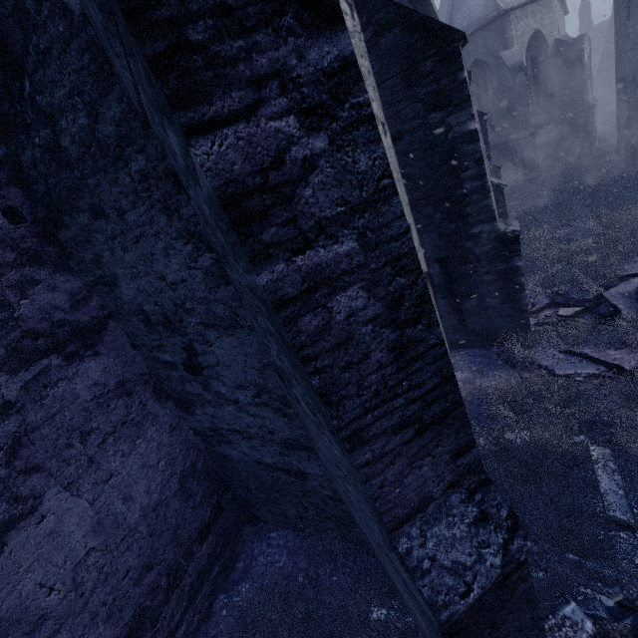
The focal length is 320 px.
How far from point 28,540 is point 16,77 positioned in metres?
3.68

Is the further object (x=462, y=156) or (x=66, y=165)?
(x=462, y=156)

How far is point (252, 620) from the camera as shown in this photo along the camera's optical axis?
3.48 meters

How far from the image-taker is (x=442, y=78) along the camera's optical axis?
4555 mm

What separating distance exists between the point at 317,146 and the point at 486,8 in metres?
21.3

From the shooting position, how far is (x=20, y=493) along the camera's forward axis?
8.91 feet

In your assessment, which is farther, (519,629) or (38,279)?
(38,279)

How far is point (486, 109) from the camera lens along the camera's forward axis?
17.0 metres

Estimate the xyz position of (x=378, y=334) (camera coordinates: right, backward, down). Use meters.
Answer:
(0.24, -1.31, 0.06)

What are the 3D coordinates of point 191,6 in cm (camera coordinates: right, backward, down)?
(-35, -89, -87)

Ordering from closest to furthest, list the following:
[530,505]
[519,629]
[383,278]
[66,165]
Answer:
[383,278], [519,629], [66,165], [530,505]

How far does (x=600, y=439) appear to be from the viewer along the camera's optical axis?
373 centimetres

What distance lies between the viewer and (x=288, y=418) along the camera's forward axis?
10.0 feet

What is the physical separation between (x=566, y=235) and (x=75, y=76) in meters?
11.5

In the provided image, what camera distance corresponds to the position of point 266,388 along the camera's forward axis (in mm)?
2963

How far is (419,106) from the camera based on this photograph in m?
4.83

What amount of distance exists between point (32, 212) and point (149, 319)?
147 centimetres

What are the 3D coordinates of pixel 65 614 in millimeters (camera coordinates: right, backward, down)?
(-2259, -2840, 2631)

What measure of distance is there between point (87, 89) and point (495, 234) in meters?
5.51

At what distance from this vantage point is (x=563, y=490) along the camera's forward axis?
337 cm

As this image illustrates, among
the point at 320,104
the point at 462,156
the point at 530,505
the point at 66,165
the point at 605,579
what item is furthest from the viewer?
the point at 462,156

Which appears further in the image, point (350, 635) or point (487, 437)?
point (487, 437)

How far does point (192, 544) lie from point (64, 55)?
4819 millimetres
